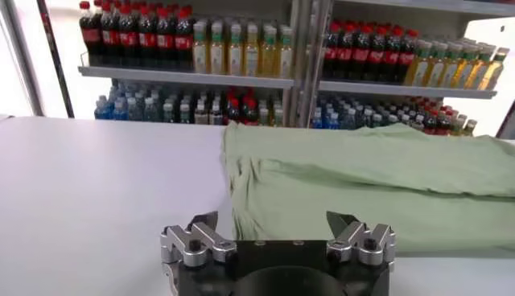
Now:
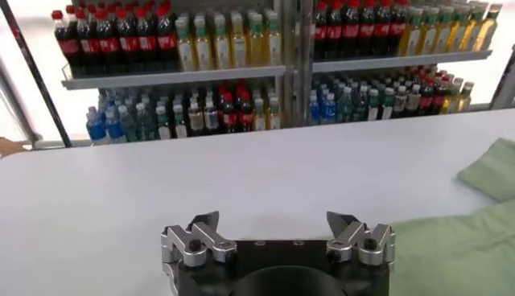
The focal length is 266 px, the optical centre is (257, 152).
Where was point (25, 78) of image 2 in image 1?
[45, 63]
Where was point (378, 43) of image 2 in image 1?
[386, 70]
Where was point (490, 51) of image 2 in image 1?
[495, 92]
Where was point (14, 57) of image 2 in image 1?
[37, 39]
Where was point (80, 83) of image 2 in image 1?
[95, 70]
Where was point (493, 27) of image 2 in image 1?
[499, 69]
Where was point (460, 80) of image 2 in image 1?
[464, 117]
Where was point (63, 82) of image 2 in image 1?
[79, 67]
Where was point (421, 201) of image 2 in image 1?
[398, 202]
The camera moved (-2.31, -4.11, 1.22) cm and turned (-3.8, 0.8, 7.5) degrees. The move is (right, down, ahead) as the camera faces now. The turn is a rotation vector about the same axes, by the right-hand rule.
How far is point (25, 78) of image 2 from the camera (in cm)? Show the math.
In image 1: (45, 63)
Lens distortion: small
With the camera's turn undone = (45, 63) rotated by (3.8, -0.8, -7.5) degrees = (23, 72)
Disparity in y = 72 - 78 = -6 px, too small to triangulate
Depth ~ 157.8 cm
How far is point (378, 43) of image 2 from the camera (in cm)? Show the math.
In image 1: (386, 70)
Lens distortion: small
With the camera's turn undone = (386, 70) rotated by (3.8, -0.8, -7.5) degrees = (371, 35)
Disparity in y = 35 - 43 = -8 px, too small to triangulate
Depth ~ 114.7 cm
